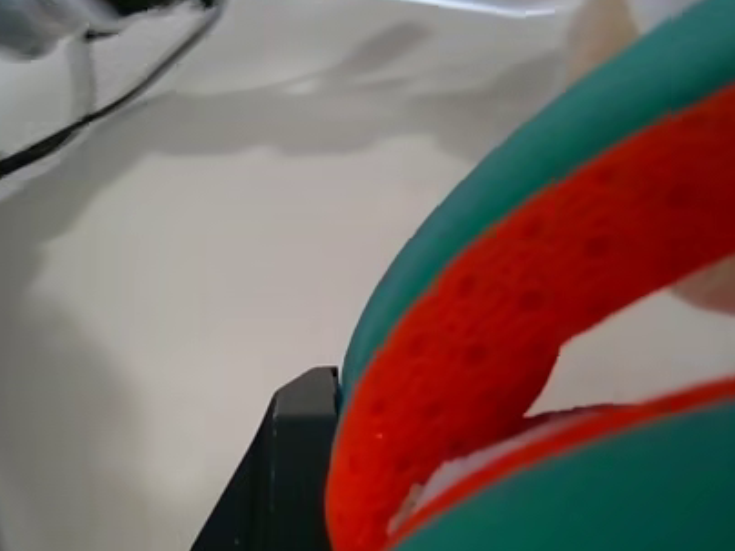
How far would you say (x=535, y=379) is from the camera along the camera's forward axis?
62 mm

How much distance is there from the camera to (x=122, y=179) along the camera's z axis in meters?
0.428

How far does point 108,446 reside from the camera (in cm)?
30.9

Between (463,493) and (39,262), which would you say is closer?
(463,493)

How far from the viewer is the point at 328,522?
0.061 meters

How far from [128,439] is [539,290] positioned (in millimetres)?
286

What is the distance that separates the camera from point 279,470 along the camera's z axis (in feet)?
0.215

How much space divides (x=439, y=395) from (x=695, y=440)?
2.0 cm

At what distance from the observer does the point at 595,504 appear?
0.048 metres

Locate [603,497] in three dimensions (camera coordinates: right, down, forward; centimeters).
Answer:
(1.6, 1.5, 4.8)

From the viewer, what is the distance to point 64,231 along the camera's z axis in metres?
0.411

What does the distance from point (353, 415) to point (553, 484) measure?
18 millimetres

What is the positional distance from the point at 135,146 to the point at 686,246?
431 millimetres

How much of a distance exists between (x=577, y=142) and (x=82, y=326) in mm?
349

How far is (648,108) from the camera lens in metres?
0.053

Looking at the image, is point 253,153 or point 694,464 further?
point 253,153

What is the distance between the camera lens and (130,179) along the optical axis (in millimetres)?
427

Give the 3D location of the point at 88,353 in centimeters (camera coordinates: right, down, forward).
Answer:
(-14.0, 3.9, 34.8)

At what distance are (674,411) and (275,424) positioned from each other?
3.7 centimetres

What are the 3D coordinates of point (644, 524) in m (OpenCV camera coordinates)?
(0.018, 0.016, 0.046)
